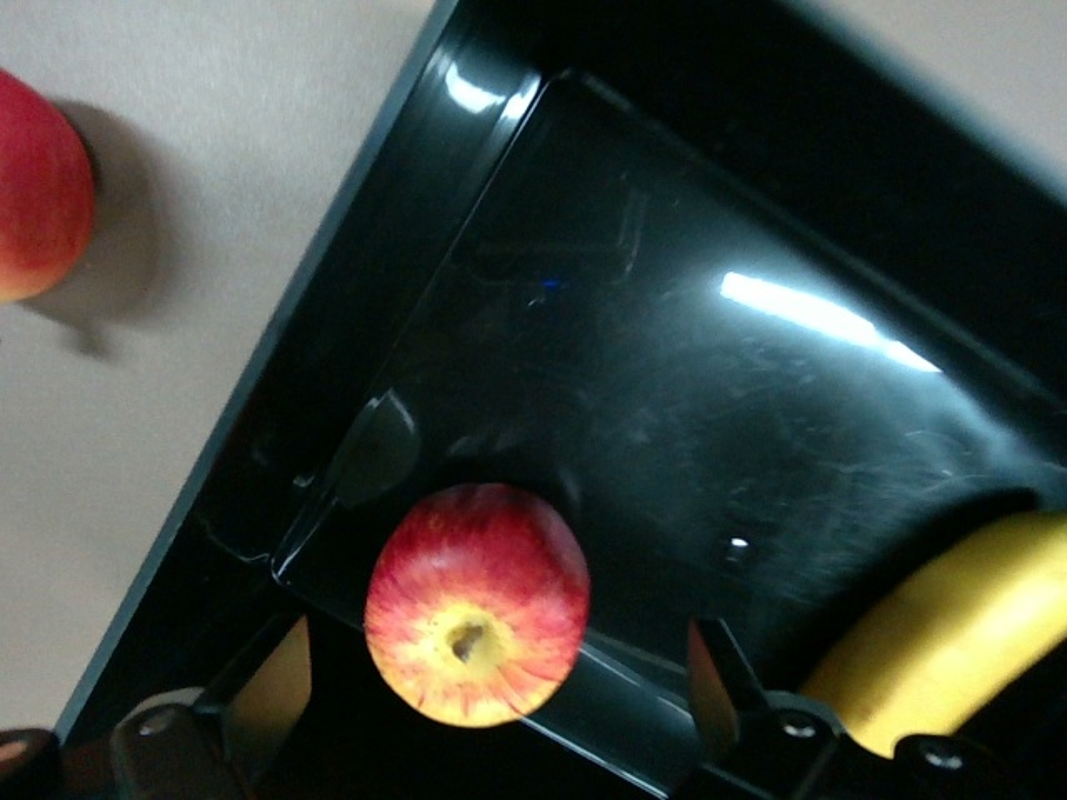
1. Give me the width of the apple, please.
To grasp the apple, the gripper must open about 2.5in.
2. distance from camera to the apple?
The camera is separated from the apple by 7.2in.
